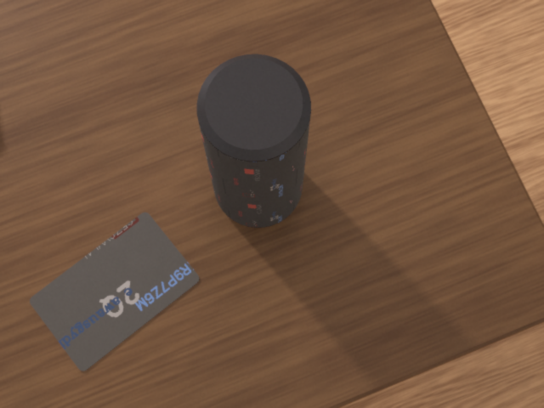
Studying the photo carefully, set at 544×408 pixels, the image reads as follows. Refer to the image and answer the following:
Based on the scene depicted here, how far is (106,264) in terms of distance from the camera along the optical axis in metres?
0.526

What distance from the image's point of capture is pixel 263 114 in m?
0.409

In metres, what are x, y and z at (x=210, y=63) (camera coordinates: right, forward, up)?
(-0.039, 0.561, 0.088)

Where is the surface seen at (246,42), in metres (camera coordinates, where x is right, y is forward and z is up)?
(-0.016, 0.565, 0.102)

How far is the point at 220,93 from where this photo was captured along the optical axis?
16.21 inches

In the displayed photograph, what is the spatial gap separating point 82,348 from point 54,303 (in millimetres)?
31

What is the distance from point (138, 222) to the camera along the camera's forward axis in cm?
53.3

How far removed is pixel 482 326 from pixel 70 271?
24.2 centimetres

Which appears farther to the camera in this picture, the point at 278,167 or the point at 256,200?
the point at 256,200

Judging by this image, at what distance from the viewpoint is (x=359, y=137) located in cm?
54.8

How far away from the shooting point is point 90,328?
51.6 cm

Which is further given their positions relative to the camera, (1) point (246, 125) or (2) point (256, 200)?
(2) point (256, 200)

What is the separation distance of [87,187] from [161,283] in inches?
2.94

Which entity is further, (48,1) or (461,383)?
(461,383)

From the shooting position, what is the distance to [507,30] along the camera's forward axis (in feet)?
4.467

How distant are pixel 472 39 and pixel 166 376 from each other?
986 millimetres

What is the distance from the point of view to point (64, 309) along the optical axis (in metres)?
0.519
